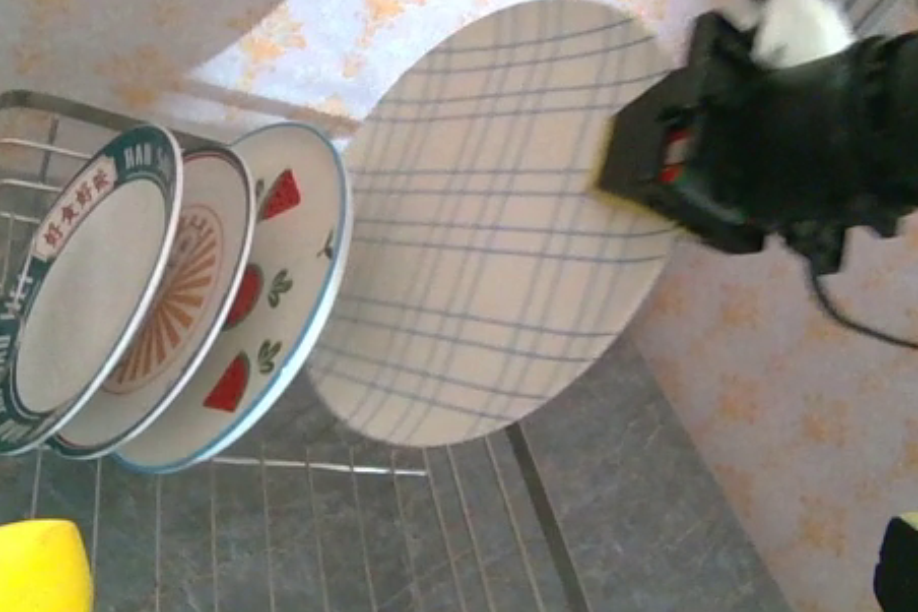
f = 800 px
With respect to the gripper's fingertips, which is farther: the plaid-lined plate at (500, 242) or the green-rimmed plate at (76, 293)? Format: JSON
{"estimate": "green-rimmed plate"}

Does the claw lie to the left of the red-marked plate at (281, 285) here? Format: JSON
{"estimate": false}

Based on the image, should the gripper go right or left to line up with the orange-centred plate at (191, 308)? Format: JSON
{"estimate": "left"}

